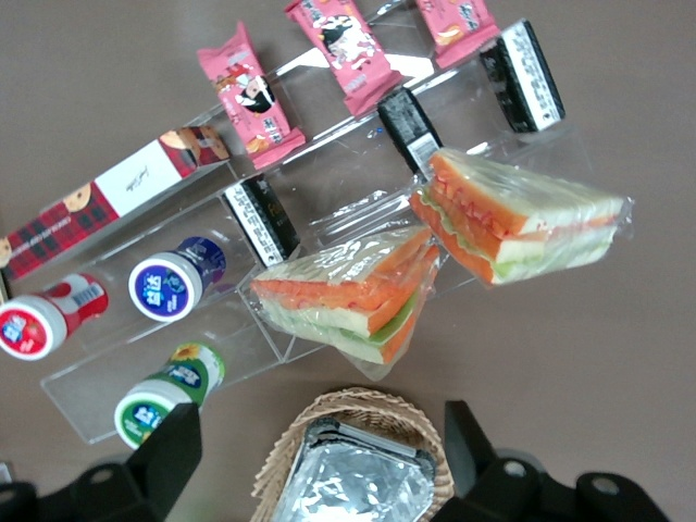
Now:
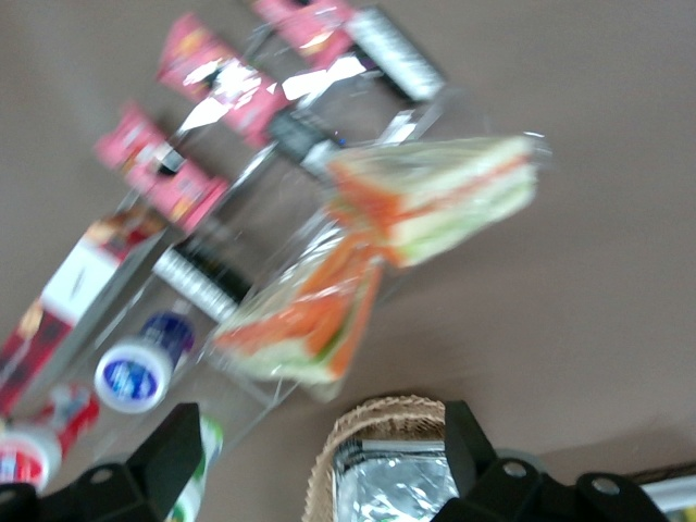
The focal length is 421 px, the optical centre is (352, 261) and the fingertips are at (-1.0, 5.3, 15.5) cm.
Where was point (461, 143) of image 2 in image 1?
[566, 184]
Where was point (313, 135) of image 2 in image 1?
[425, 124]
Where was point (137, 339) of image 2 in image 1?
[178, 257]
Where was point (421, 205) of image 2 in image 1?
[531, 231]
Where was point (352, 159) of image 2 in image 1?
[456, 161]
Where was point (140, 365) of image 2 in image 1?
[176, 281]
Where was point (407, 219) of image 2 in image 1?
[512, 239]
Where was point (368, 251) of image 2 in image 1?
[432, 251]
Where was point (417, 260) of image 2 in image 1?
[502, 280]
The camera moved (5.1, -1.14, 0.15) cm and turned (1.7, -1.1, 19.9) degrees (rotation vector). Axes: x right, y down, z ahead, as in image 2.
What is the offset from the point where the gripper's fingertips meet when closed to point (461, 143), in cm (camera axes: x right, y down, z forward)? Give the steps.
In image 1: (566, 184)
Lens distortion: small
Corrected for the turn = (566, 184) rotated by (-1.7, 1.1, -19.9) degrees = (537, 126)
Parallax in x = 537 - 461 = 76 px
Pixels from centre = 537 - 352 = 185 px
Depth = (focal length * move right - pixels from centre * move ahead) / parallax = (421 * 5.1 - 185 * 0.15) / 76 = (2147.1 - 27.75) / 76 = 2119.35 / 76 = 27.9 cm
Right of the camera = (x - centre x) * depth / focal length = (461 - 352) * 27.9 / 421 = 7.2 cm
Down from the camera = (y - centre y) * depth / focal length = (143 - 261) * 27.9 / 421 = -7.8 cm
From the fingertips = (right, down, depth) - fingertips = (7.2, -7.8, 27.9) - (-1.0, 5.3, 15.5) = (8.2, -13.1, 12.4) cm
Between the fingers? no
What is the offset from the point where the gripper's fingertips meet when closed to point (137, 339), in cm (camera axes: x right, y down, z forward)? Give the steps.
In image 1: (178, 257)
Lens distortion: small
Corrected for the turn = (178, 257) rotated by (-1.7, 1.1, -19.9) degrees = (198, 327)
Parallax in x = 198 - 137 = 61 px
Pixels from centre = 198 - 352 = -154 px
Depth = (focal length * move right - pixels from centre * move ahead) / parallax = (421 * 5.1 - (-154) * 0.15) / 61 = (2147.1 - (-23.1)) / 61 = 2170.2 / 61 = 35.6 cm
Right of the camera ≈ -18.4 cm
Down from the camera ≈ 6.7 cm
From the fingertips = (right, down, depth) - fingertips = (-18.4, 6.7, 35.6) - (-1.0, 5.3, 15.5) = (-17.4, 1.4, 20.1) cm
Between the fingers? no
